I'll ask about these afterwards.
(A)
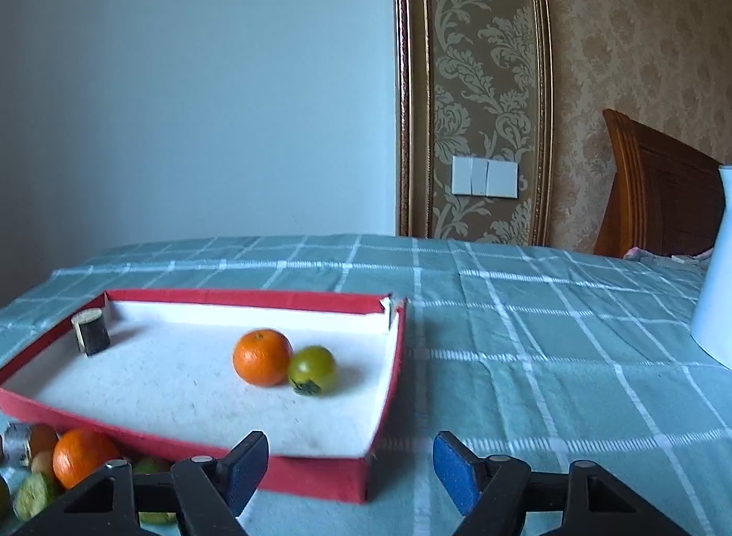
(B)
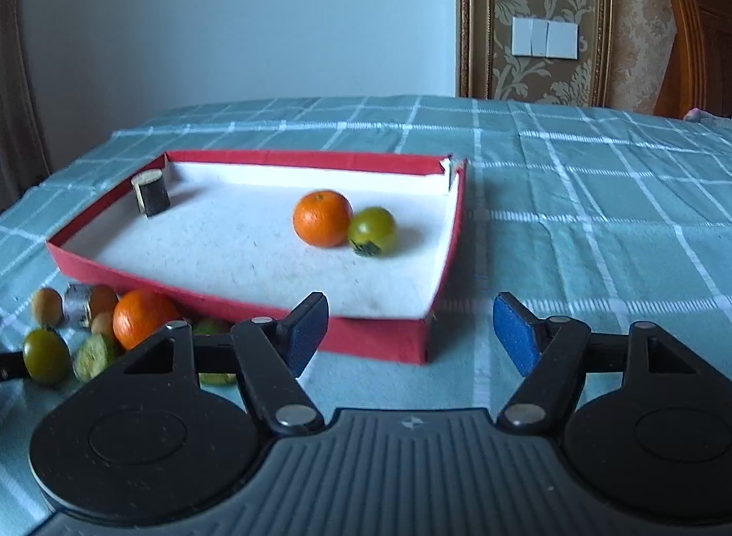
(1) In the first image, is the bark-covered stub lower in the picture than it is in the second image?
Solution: Yes.
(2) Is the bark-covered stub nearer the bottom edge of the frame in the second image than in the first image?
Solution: No.
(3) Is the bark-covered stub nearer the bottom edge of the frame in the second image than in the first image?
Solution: No.
